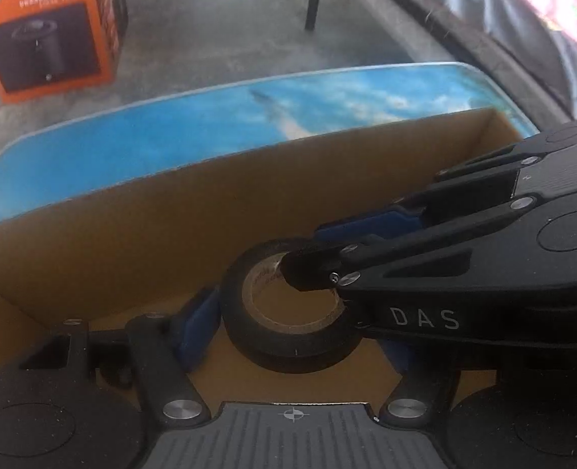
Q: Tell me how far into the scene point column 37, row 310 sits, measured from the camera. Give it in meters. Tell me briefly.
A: The estimated depth of point column 37, row 310 from the camera is 0.177 m.
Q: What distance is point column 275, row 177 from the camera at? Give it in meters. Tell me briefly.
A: Point column 275, row 177 appears at a camera distance of 0.174 m.
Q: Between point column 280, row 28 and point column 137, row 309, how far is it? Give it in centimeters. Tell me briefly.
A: Point column 137, row 309 and point column 280, row 28 sit about 128.6 cm from each other.
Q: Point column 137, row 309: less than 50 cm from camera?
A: yes
